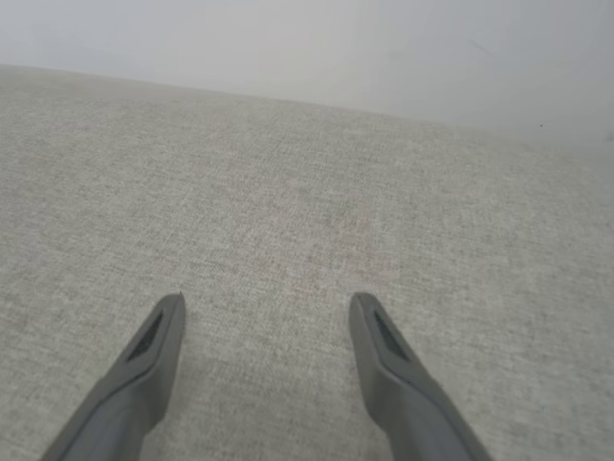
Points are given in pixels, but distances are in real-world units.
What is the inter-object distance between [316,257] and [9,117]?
0.656 feet

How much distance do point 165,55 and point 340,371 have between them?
41.9 cm

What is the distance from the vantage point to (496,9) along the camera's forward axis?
0.36 m

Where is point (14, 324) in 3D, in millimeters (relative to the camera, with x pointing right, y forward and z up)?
(-89, 111, -29)

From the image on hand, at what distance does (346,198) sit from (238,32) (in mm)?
302

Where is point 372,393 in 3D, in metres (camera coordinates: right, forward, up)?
(0.014, 0.087, -0.035)

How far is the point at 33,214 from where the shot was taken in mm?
150

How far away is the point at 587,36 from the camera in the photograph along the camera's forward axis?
36.7 cm

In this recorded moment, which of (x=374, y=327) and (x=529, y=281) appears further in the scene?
(x=529, y=281)

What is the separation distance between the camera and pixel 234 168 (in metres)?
0.19

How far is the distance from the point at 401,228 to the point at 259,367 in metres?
0.09

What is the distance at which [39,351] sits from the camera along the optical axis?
0.346ft

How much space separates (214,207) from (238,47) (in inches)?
12.00

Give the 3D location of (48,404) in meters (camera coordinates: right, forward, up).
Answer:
(-0.067, 0.094, -0.045)

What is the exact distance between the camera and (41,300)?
11.9 cm

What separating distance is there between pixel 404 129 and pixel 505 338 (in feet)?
0.47

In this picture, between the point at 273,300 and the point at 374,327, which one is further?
the point at 273,300

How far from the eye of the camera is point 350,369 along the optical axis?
0.370 ft

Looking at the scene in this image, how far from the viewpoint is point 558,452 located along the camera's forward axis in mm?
106

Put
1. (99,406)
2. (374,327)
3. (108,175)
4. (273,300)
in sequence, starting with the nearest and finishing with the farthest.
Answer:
(99,406), (374,327), (273,300), (108,175)

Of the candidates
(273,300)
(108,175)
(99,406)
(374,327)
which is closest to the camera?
(99,406)

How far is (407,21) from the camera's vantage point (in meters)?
0.38

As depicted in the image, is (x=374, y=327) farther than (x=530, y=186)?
No
